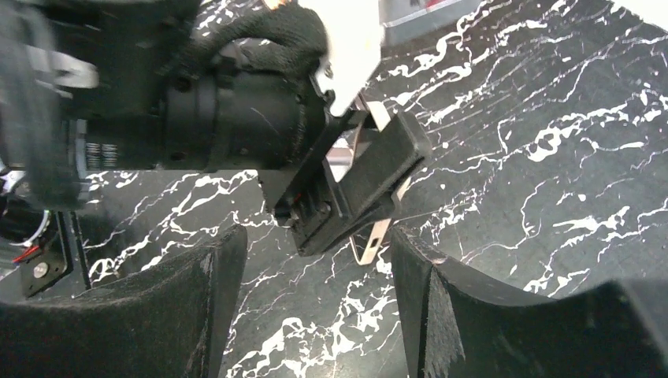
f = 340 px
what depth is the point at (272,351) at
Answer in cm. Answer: That's 33.8 centimetres.
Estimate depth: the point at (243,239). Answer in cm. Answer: It's 14.6 centimetres away.
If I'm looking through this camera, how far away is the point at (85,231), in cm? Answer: Around 45.9 centimetres.
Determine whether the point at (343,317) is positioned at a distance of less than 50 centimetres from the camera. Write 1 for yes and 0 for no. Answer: 1
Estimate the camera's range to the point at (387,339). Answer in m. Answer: Estimated at 0.316 metres.
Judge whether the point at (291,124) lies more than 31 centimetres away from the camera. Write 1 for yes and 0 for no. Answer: 0
